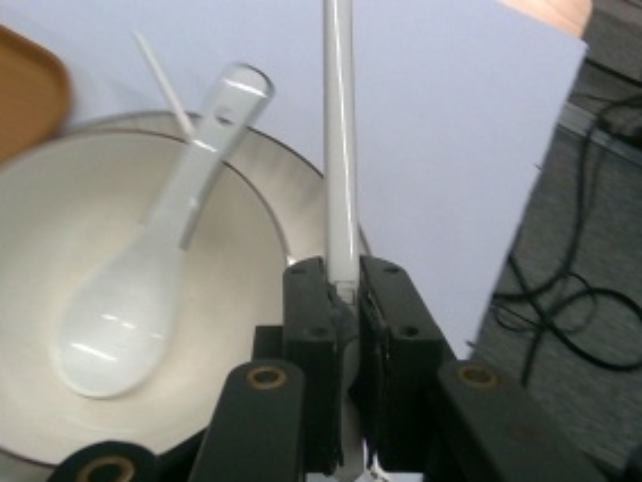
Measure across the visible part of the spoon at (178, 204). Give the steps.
True span ≈ 13.6 cm
Endpoints: (83, 395), (247, 67)
Apparent span = √((247 − 83)² + (395 − 67)²) = 367 px
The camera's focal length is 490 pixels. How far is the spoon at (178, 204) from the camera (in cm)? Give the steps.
Distance = focal length × true span ÷ apparent span = 490 × 13.6 ÷ 367 = 18.2 cm
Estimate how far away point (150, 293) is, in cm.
19.2
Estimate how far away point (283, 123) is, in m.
0.282
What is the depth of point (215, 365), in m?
0.201
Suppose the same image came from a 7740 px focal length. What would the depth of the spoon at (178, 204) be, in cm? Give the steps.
Distance = focal length × true span ÷ apparent span = 7740 × 13.6 ÷ 367 = 286.8 cm
